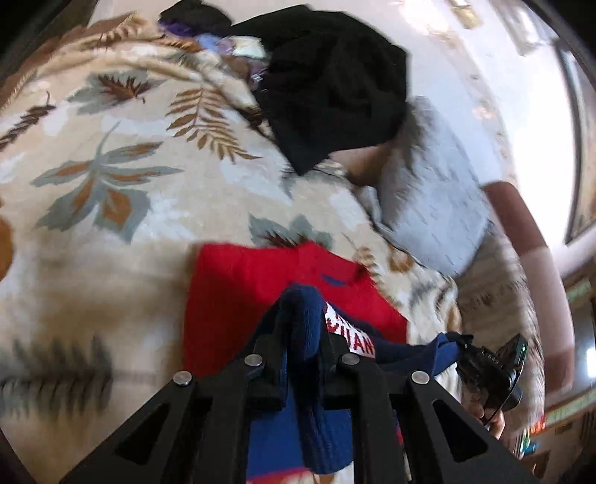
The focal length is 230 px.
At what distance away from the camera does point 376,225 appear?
0.465m

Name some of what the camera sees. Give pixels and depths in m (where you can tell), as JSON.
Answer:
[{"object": "black garment", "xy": [335, 85], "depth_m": 0.344}, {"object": "leaf-patterned blanket", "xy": [111, 231], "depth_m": 0.141}, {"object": "grey quilted pillow", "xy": [436, 186], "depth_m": 0.455}, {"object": "sweater", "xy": [301, 316]}]

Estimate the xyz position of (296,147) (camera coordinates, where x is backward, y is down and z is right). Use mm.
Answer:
(-373, -193, -1)

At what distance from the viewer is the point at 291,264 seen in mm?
264

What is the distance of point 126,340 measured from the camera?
0.126m

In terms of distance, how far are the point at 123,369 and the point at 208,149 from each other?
0.259 m

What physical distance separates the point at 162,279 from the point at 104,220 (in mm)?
76

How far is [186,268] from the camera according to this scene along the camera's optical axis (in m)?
0.185

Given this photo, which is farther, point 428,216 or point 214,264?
point 428,216

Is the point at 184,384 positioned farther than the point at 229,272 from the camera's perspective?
No

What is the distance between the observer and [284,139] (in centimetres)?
35.7

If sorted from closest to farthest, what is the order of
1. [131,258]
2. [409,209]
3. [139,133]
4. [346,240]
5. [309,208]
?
1. [131,258]
2. [139,133]
3. [309,208]
4. [346,240]
5. [409,209]

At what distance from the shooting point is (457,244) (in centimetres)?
60.1

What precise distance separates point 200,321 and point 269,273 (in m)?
0.089

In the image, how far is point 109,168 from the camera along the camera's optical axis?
0.156m

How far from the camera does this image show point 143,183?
176 millimetres

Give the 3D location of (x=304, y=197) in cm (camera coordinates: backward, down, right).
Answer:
(-36.1, -9.5, 1.2)

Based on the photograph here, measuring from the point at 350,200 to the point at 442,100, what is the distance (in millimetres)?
616
